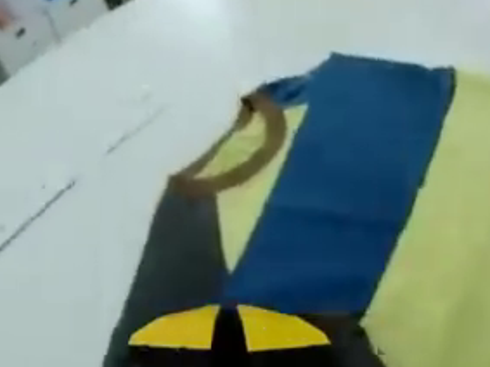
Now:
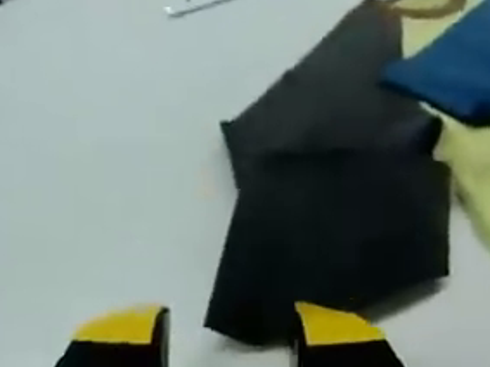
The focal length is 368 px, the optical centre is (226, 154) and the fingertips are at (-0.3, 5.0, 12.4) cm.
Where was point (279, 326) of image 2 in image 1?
out of view
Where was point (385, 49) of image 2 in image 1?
[209, 262]
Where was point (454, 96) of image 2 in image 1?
[306, 299]
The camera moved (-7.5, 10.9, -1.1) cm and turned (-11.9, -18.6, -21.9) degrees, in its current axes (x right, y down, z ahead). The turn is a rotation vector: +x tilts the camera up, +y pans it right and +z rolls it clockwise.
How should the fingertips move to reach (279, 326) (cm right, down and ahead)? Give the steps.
In image 1: out of view, so can't triangulate
Depth ≈ 13.4 cm
Right of the camera ≈ 2.1 cm
Down from the camera ≈ 6.8 cm
From the fingertips = (right, down, depth) - fingertips = (2.1, 6.8, 13.4) - (-0.3, 5.0, 12.4) = (2.4, 1.8, 1.0) cm
Between the fingers? maybe
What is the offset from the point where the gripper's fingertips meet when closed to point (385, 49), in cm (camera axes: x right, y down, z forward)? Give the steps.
In image 1: (209, 262)
Lens distortion: too large to triangulate
Depth ≈ 25.8 cm
Right of the camera ≈ 12.3 cm
Down from the camera ≈ -8.2 cm
From the fingertips = (right, down, depth) - fingertips = (12.3, -8.2, 25.8) - (-0.3, 5.0, 12.4) = (12.6, -13.2, 13.4) cm
Between the fingers? no
